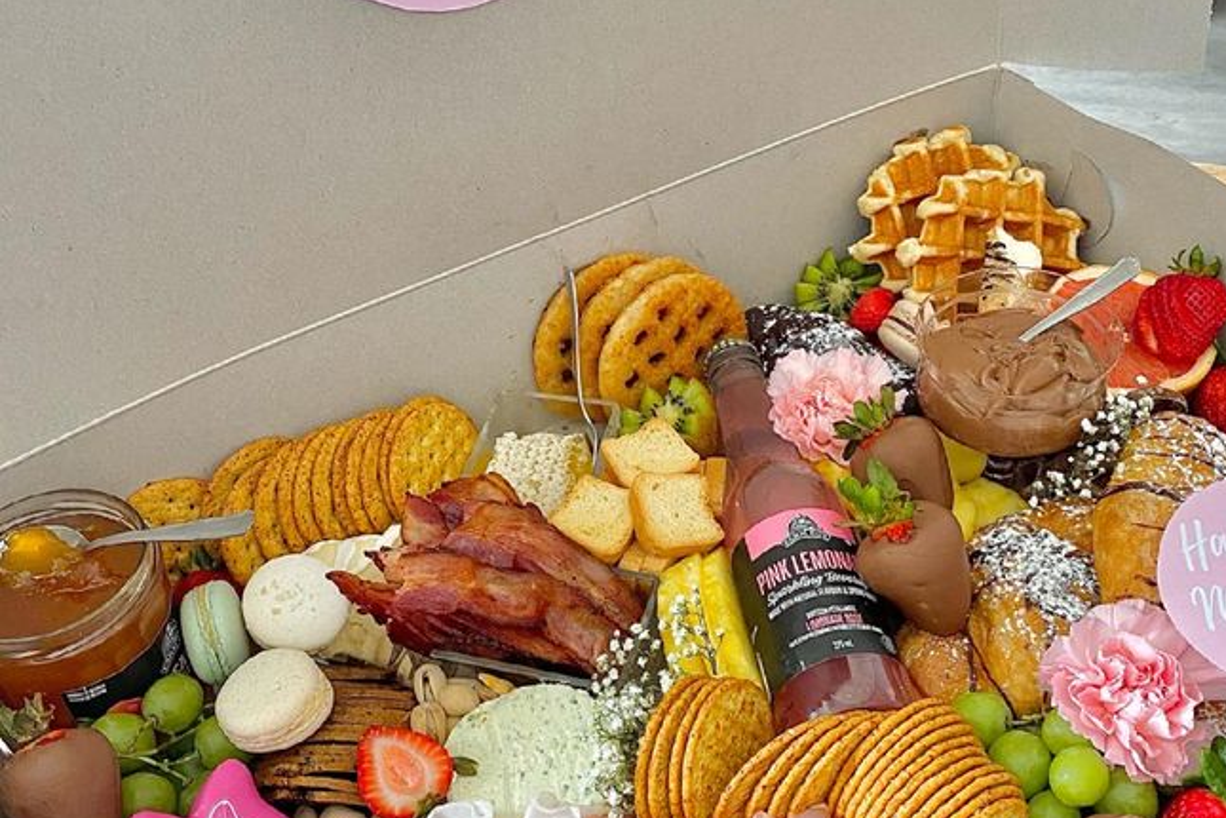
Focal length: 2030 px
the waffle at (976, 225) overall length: 94 millimeters
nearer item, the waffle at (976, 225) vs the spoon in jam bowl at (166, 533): the spoon in jam bowl
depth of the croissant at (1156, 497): 846 millimeters
